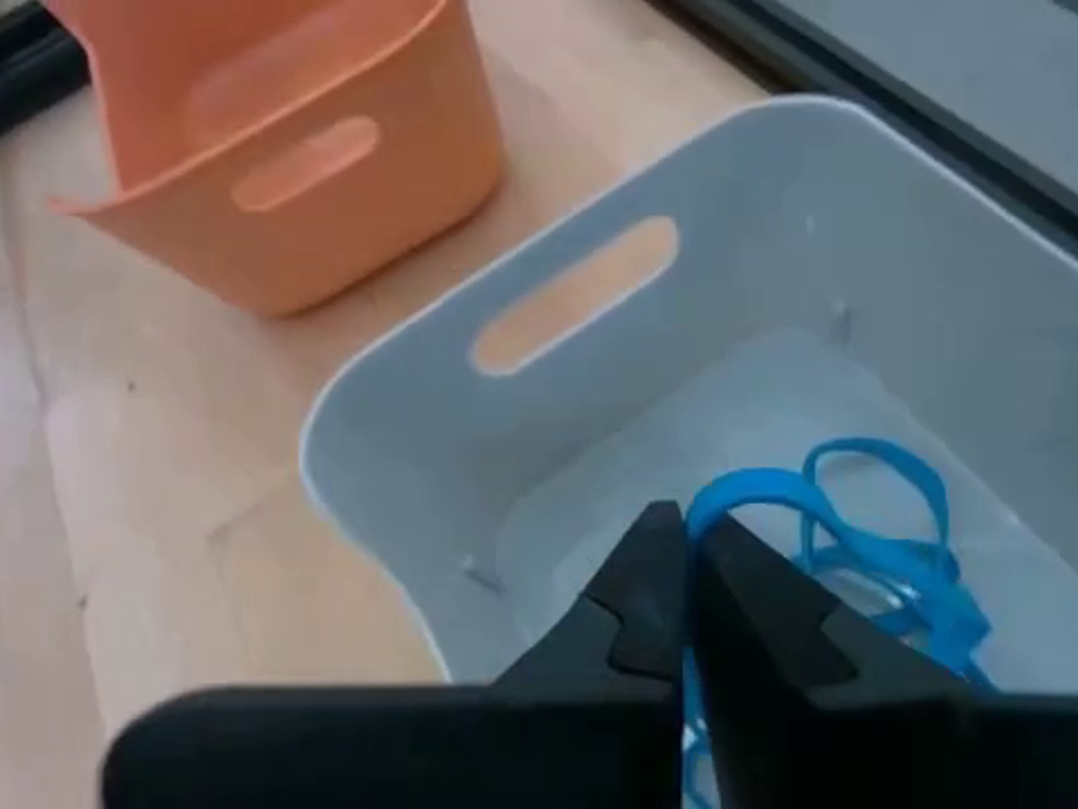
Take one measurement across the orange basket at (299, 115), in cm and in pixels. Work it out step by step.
True size ≈ 15.0 cm
Opposite edges: (111, 157), (501, 157)
Size in pixels = 501 - 111 = 390 px
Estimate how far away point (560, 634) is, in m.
0.066
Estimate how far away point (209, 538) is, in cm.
24.1
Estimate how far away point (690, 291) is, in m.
0.194
